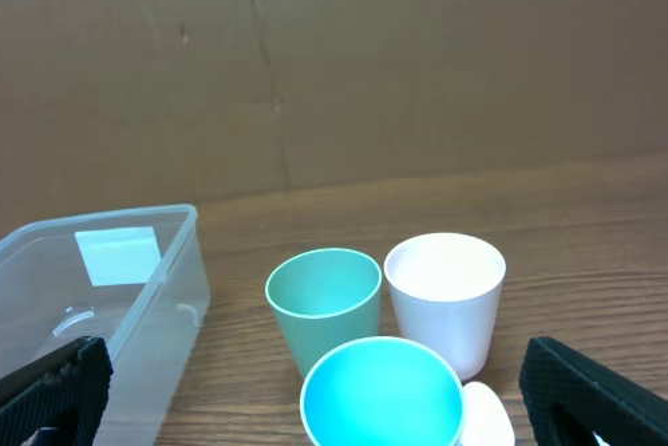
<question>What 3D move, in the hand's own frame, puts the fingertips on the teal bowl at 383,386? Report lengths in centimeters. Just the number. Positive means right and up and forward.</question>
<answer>[+4.1, -12.1, +10.5]</answer>
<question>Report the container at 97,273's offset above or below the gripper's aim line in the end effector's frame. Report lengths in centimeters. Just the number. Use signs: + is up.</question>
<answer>-17.1</answer>
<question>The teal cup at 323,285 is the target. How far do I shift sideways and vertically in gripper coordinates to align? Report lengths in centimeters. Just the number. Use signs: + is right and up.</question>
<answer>[+0.9, -12.4]</answer>
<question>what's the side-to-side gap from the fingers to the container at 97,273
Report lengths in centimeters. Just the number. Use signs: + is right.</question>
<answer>-21.3</answer>
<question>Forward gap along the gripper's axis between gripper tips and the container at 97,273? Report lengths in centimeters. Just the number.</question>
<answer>28.8</answer>
